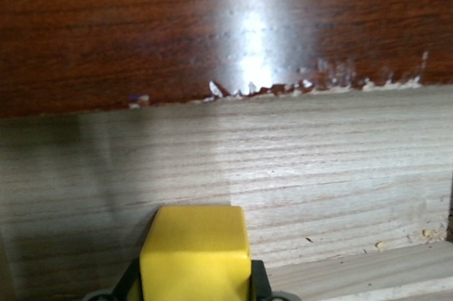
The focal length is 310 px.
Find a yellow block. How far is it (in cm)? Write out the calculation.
Position in the image: (196, 264)
Edge pixels: (141, 272), (250, 272)
Apparent span = 250 - 141 = 109 px
Physical span ≈ 4.8 cm
Depth = focal length * physical span / apparent span = 310 * 4.8 / 109 = 13.7 cm
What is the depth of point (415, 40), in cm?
9.8
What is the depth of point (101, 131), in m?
0.17
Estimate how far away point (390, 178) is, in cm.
20.7
